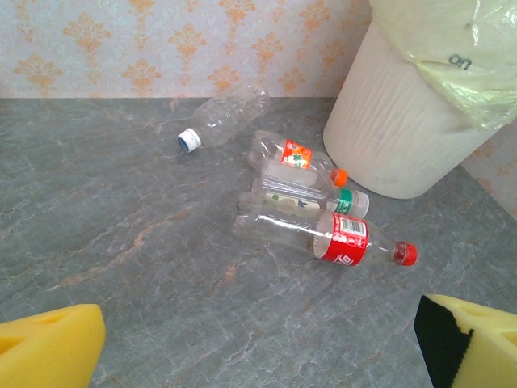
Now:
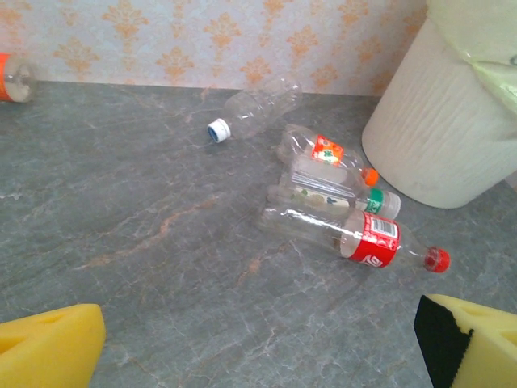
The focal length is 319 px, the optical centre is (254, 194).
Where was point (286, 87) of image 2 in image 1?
[254, 94]
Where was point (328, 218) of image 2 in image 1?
[299, 221]
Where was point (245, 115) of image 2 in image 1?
[214, 124]
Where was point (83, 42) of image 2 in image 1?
[45, 57]
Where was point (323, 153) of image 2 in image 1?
[292, 157]
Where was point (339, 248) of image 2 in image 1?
[312, 249]
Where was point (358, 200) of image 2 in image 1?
[329, 201]
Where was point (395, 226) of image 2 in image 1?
[363, 225]
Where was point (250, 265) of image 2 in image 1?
[226, 272]
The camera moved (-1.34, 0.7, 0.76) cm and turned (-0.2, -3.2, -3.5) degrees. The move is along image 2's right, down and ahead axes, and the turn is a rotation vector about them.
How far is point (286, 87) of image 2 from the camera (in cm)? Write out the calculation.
Match in image 1: (254, 94)
Lens distortion: small
Corrected for the turn = (254, 94) rotated by (0.2, 3.2, 3.5) degrees = (278, 93)
Parallax in x = 278 − 286 = -8 px, too small to triangulate
Estimated depth ≈ 49.0 cm
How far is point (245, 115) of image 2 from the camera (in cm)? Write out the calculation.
Match in image 1: (214, 124)
Lens distortion: small
Corrected for the turn = (214, 124) rotated by (0.2, 3.2, 3.5) degrees = (236, 121)
Parallax in x = 236 − 245 = -9 px, too small to triangulate
Estimated depth ≈ 46.3 cm
